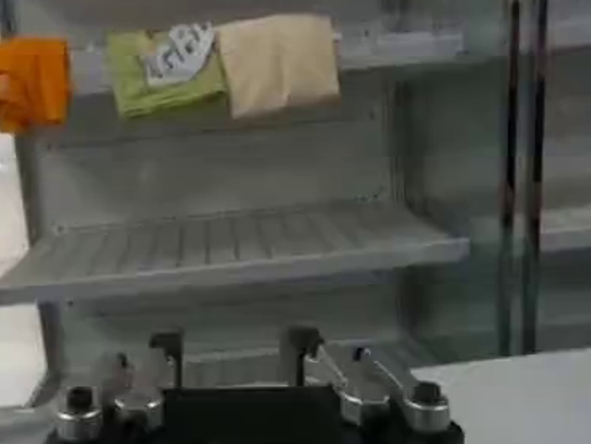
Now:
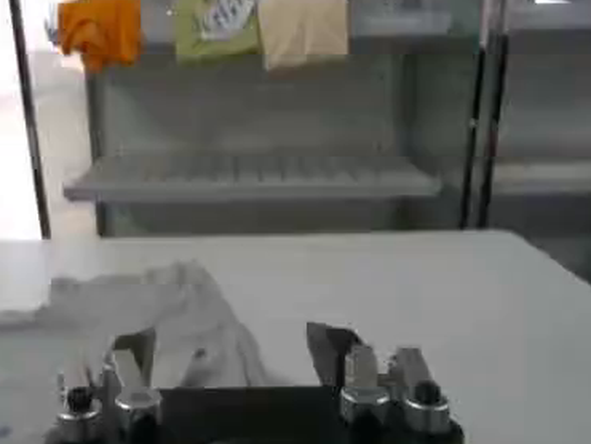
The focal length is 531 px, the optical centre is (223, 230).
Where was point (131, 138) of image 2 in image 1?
[77, 211]
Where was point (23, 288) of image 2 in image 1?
out of view
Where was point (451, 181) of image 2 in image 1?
[482, 243]
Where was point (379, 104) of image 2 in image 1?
[371, 150]
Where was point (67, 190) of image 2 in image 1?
out of view
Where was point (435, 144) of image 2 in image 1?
[451, 195]
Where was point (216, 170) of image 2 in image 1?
[182, 246]
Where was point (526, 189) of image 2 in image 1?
[574, 243]
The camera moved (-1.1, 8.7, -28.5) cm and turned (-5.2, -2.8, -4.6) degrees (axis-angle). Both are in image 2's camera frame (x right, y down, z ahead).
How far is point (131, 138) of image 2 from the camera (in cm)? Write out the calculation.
Same point in image 1: (77, 211)
Lens distortion: small
Without the rotation = (77, 211) rotated by (5.2, 2.8, 4.6) degrees = (107, 152)
Disparity in x = 107 - 131 = -24 px
Pixels from centre = 107 - 223 = -116 px
Depth = (focal length * move right - pixels from centre * move ahead) / disparity = (531 * (-1.1) - (-116) * (-28.5)) / (-24) = (-584.1 - 3306) / (-24) = -3890.1 / (-24) = 162.1 cm
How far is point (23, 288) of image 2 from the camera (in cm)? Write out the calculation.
Same point in image 1: out of view, so can't triangulate
Estimated depth: about 60.0 cm
